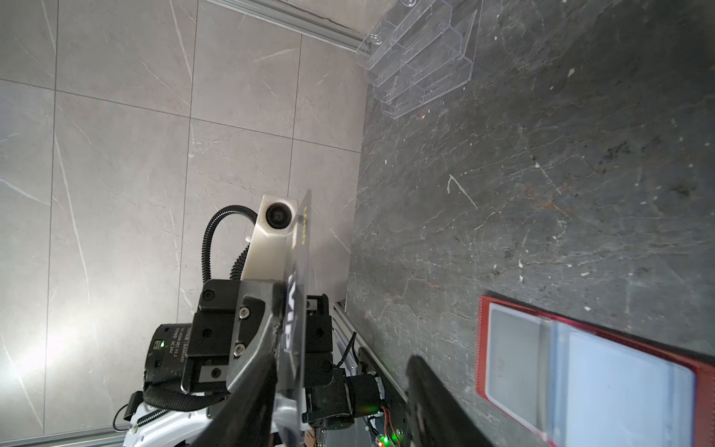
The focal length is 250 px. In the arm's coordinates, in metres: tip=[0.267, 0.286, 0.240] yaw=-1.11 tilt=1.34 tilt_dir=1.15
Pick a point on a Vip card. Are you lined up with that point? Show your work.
Vip card: pixel (296, 309)
Where the gripper would land if lowered vertically: (655, 349)
Error right in the image ≈ -0.010 m
Error up in the image ≈ 0.020 m
Image right, in the arm's axes = (cos(yaw), sin(yaw)) = (cos(-1.11), sin(-1.11)) = (0.445, -0.896)
Image up, in the arm's axes = (-sin(yaw), cos(yaw)) = (0.896, 0.445)
Move = error right * image right + error up * image up = -0.010 * (0.445, -0.896) + 0.020 * (0.896, 0.445) = (0.013, 0.018) m
Goal = tip + move = (0.267, 0.286) + (0.013, 0.018) = (0.280, 0.304) m
Distance to move = sqrt(0.013^2 + 0.018^2) = 0.022 m
Lined up (within 0.02 m)? 0.022 >= 0.02, so no
